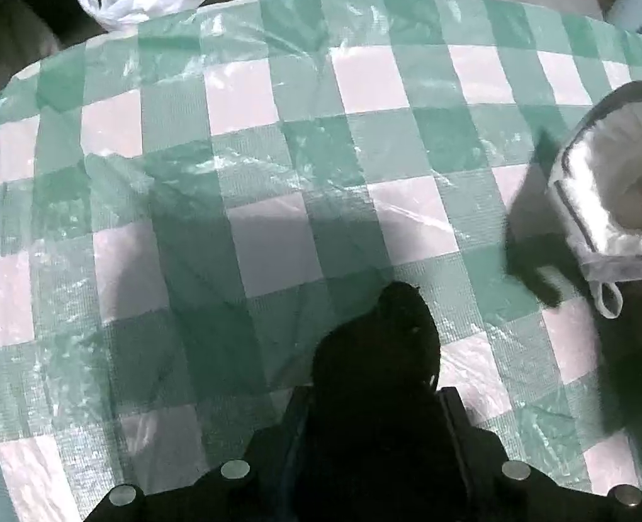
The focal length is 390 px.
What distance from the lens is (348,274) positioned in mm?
140

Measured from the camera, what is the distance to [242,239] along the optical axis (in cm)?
13.9

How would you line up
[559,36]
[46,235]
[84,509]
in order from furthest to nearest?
[559,36], [46,235], [84,509]

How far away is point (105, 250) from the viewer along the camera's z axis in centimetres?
13.0

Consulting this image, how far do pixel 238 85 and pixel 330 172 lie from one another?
0.058 metres

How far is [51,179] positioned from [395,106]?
15.2 cm

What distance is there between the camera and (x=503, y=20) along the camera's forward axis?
16.8cm

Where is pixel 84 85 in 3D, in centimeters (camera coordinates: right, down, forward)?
(-11.4, -8.4, 14.4)

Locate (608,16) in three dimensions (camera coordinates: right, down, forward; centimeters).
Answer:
(84.3, -80.6, 76.8)

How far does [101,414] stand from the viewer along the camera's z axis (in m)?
0.113

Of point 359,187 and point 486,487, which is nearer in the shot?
point 486,487

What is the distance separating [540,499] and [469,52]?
0.633 ft

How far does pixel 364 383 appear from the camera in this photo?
0.098 metres

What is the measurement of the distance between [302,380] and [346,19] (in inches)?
6.30

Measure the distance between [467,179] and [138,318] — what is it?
5.57 inches

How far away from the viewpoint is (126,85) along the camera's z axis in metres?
0.147

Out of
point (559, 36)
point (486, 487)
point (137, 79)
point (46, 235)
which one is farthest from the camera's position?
point (559, 36)

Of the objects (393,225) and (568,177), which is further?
(393,225)

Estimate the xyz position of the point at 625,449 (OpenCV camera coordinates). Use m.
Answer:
(0.142, 0.087, 0.123)

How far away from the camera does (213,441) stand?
0.386ft

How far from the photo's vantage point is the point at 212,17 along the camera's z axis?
0.500 ft

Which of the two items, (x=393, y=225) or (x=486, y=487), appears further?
(x=393, y=225)

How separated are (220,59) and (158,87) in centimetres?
3.0
